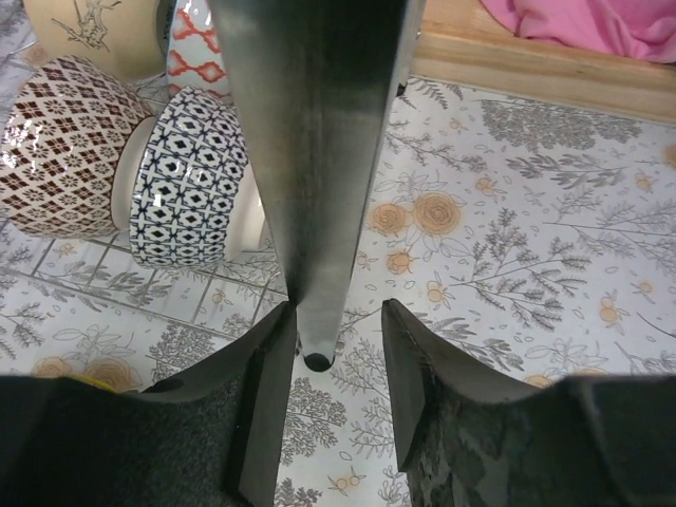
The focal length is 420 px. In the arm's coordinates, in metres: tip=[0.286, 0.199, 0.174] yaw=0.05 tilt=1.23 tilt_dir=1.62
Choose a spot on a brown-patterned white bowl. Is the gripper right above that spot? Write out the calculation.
Brown-patterned white bowl: pixel (76, 116)
Going straight down, the gripper lands at: (339, 309)
Error right in the image: about -0.139 m
Error up in the image: about 0.108 m
Image right, in the arm's axes = (cos(yaw), sin(yaw)) = (cos(0.05), sin(0.05)) = (0.999, 0.050)
Image up, in the arm's axes = (-sin(yaw), cos(yaw)) = (-0.050, 0.999)
Move = error right * image right + error up * image up = -0.139 * (0.999, 0.050) + 0.108 * (-0.050, 0.999) = (-0.144, 0.101) m
New position = tip + move = (0.286, 0.199) + (-0.144, 0.101) = (0.142, 0.300) m
Length of the move = sqrt((-0.144)^2 + 0.101^2) = 0.176 m
Lined up (within 0.02 m)? 0.176 >= 0.02, so no
